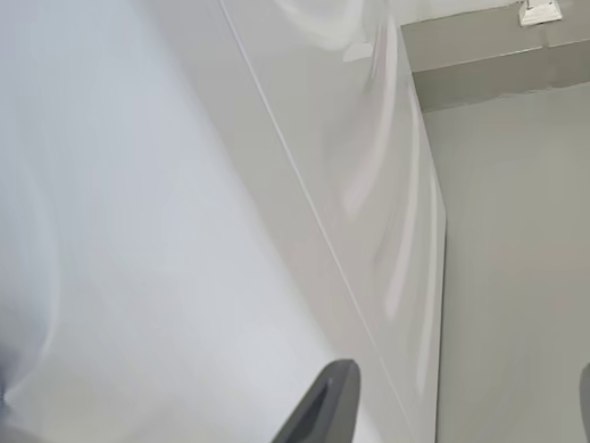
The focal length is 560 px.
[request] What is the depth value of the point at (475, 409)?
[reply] About 46.3 centimeters.
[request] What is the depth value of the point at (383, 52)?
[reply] About 47.8 centimeters.
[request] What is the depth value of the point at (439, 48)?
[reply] About 93.7 centimeters.
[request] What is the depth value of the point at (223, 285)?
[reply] About 26.3 centimeters.
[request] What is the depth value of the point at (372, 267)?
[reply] About 36.4 centimeters.
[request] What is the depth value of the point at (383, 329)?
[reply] About 36.1 centimeters.
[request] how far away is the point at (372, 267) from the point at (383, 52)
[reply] About 20.6 centimeters.
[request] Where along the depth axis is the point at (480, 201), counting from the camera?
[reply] About 69.8 centimeters.
